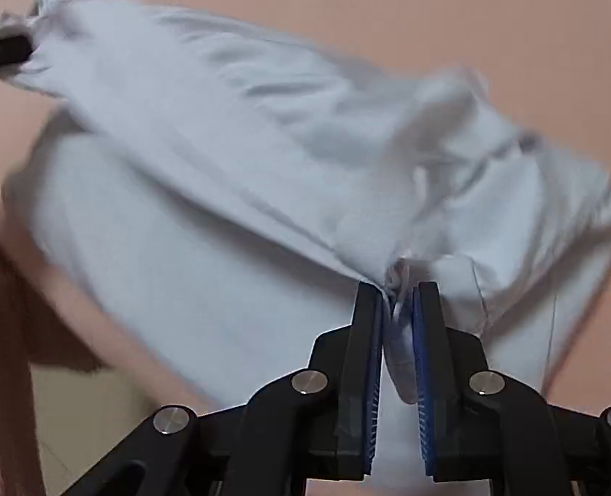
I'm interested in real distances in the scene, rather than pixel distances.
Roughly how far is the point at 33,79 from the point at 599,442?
342 millimetres

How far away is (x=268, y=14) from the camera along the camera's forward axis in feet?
0.99

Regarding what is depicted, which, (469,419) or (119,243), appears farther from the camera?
(119,243)

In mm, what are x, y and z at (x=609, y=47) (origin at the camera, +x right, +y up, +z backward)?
(166, 109, -189)

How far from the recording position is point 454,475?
68mm

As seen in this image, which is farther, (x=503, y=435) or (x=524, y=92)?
(x=524, y=92)

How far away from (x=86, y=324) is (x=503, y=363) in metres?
0.23

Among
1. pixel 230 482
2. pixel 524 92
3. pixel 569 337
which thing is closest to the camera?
pixel 230 482

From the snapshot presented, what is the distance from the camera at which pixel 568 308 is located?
149 mm

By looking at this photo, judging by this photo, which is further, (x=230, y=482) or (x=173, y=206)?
(x=173, y=206)

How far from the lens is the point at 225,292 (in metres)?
0.21

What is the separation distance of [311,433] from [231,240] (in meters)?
0.16

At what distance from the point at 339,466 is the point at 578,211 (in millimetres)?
134

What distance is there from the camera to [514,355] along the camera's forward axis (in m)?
0.15

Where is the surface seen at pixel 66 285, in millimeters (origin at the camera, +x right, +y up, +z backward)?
(-164, -30, -277)

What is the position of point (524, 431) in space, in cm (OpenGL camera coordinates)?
(3.4, -3.2, -6.4)

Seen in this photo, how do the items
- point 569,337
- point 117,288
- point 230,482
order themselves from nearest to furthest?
point 230,482
point 569,337
point 117,288

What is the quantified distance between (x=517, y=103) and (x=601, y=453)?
0.619 feet

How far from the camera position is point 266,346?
0.19 metres

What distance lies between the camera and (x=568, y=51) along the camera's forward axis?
199mm

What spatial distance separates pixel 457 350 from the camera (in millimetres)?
94

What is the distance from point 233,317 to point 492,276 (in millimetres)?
118

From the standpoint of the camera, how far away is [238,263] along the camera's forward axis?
8.56 inches
